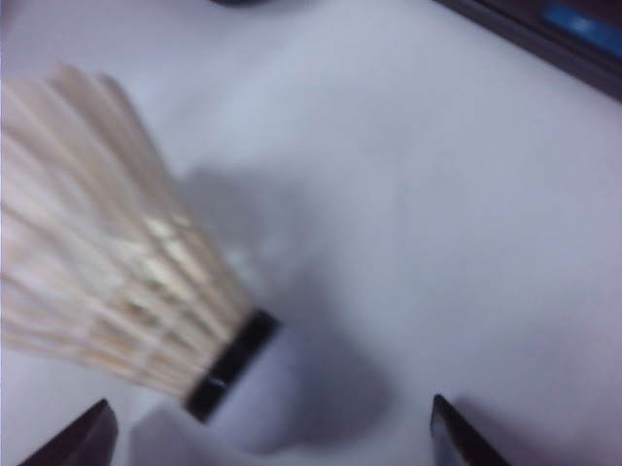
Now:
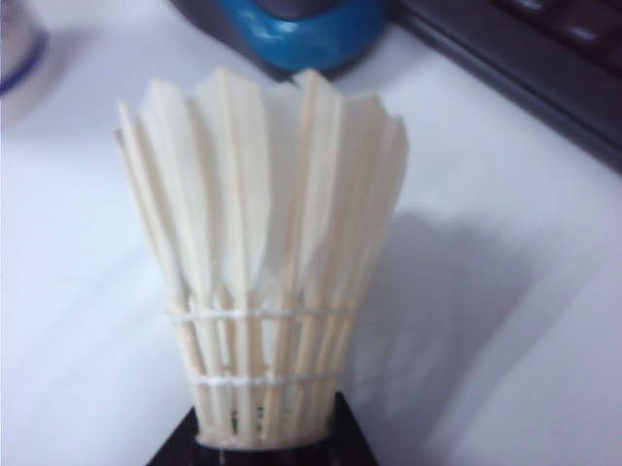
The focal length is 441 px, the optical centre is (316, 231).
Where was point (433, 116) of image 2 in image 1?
[368, 23]
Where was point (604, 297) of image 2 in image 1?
[523, 156]
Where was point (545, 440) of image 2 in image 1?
[479, 271]
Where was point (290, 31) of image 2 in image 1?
out of view
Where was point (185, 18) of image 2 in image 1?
out of view
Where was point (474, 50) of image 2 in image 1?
out of view
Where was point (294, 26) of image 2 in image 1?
out of view
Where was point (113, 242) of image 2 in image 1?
hidden
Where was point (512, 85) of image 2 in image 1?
out of view
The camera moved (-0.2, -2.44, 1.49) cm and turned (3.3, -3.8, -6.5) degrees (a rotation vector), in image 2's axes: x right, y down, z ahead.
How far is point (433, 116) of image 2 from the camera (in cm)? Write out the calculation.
Match in image 1: (368, 23)
Lens distortion: small
With the camera's turn undone = (368, 23) rotated by (-3.3, 3.8, 6.5) degrees = (418, 60)
Disparity in y = 60 - 116 = -56 px
Pixels from centre = 60 - 231 = -171 px
Depth = (focal length * move down - pixels from centre * move ahead) / disparity = (441 * (-2.44) - (-171) * 1.49) / (-56) = (-1076.04 - (-254.79)) / (-56) = -821.25 / (-56) = 14.7 cm
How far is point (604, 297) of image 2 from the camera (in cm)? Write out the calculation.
Match in image 1: (523, 156)
Lens distortion: small
With the camera's turn undone = (523, 156) rotated by (-3.3, 3.8, 6.5) degrees = (564, 206)
Disparity in y = 206 - 297 = -91 px
Pixels from centre = 206 - 231 = -25 px
Depth = (focal length * move down - pixels from centre * move ahead) / disparity = (441 * (-2.44) - (-25) * 1.49) / (-91) = (-1076.04 - (-37.25)) / (-91) = -1038.79 / (-91) = 11.4 cm
